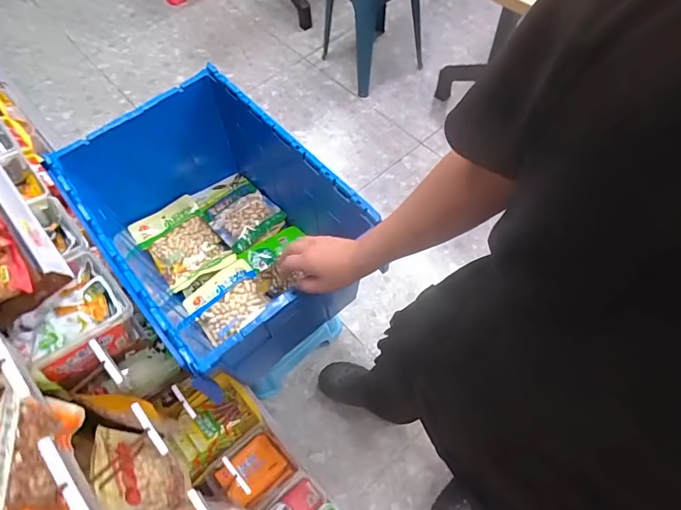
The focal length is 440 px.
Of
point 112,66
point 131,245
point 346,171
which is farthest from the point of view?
point 112,66

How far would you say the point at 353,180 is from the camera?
68.13 inches

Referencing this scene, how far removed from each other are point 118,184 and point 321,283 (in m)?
0.641

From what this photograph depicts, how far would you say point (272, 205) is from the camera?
1132 millimetres

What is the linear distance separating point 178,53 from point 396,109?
1.049 metres

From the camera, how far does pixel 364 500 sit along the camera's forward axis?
1.215 metres

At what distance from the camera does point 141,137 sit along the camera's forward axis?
0.995m

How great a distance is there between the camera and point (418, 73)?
1953mm

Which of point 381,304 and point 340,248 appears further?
point 381,304

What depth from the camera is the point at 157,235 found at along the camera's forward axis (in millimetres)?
1093

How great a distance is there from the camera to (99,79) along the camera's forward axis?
1.924 meters

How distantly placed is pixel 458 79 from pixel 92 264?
1.583 metres

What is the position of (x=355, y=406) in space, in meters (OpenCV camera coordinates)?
(0.045, 0.464, 1.354)

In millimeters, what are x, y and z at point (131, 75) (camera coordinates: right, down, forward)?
(-915, -787, 1940)

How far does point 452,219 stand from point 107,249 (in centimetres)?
57.6

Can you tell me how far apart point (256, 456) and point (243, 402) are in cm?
16.5

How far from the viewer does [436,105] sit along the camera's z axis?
186.0 centimetres

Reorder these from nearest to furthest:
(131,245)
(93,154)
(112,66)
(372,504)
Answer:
(93,154)
(131,245)
(372,504)
(112,66)

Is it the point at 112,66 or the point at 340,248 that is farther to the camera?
the point at 112,66

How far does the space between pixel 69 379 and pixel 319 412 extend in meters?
0.766

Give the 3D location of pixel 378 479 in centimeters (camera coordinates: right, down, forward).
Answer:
(10.7, 63.4, 124.8)

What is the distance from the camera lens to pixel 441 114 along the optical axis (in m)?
1.851

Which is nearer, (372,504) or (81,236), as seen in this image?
(81,236)
